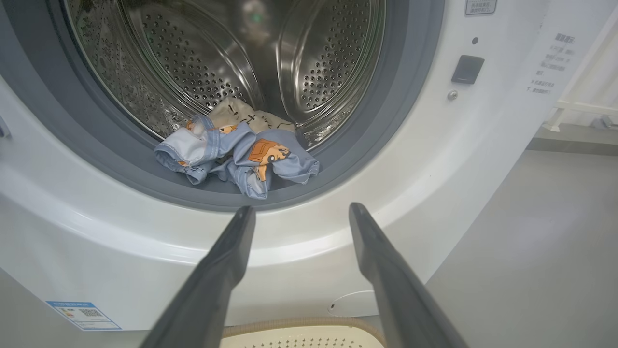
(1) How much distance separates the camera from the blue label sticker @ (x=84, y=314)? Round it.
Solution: ~32 cm
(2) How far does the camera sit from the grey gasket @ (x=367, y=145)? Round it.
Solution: ~22 cm
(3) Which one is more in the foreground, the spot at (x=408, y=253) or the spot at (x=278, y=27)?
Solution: The spot at (x=408, y=253)
